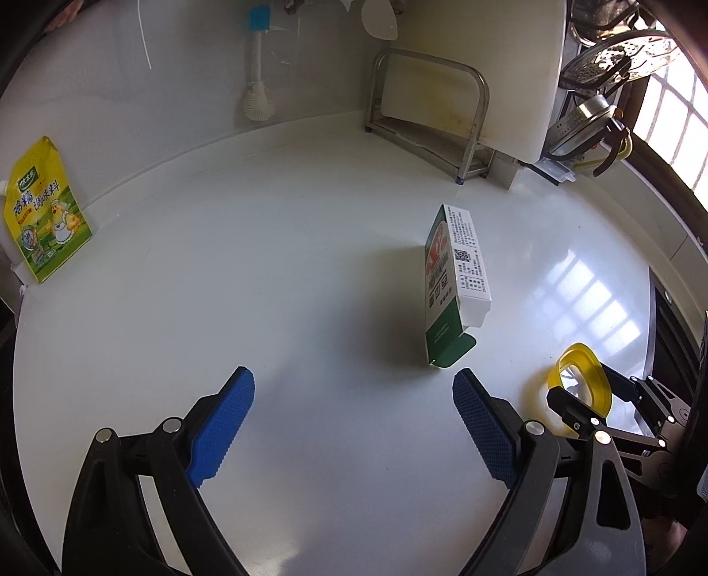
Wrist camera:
Which sits further from the lens, the steel rack located at (429,115) or the spot at pixel (196,434)? -> the steel rack located at (429,115)
Which sits further from the lens, the spot at pixel (539,285) or the spot at pixel (189,324)? -> the spot at pixel (539,285)
Which sits further from the lens, the spot at pixel (241,507) or the spot at pixel (411,375)? -> the spot at pixel (411,375)
